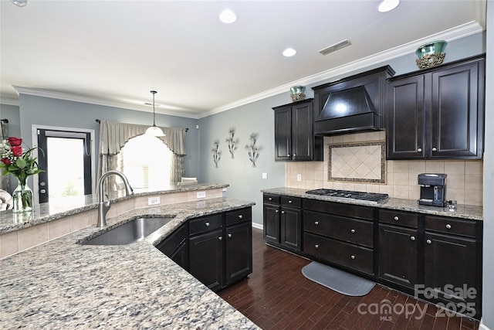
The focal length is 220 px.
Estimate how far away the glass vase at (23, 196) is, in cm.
150.7
